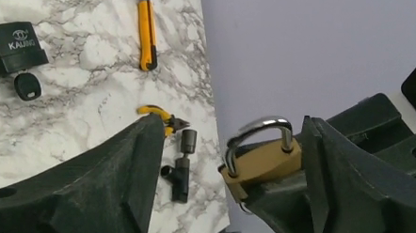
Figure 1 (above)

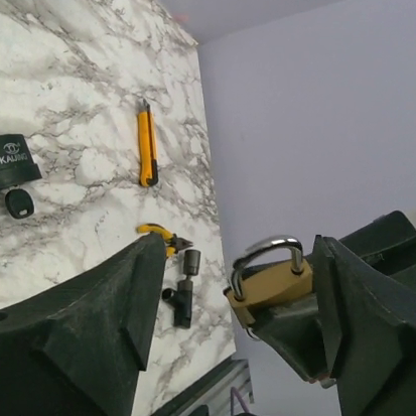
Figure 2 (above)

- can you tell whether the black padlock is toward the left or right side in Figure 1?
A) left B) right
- A
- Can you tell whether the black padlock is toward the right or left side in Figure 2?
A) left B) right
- A
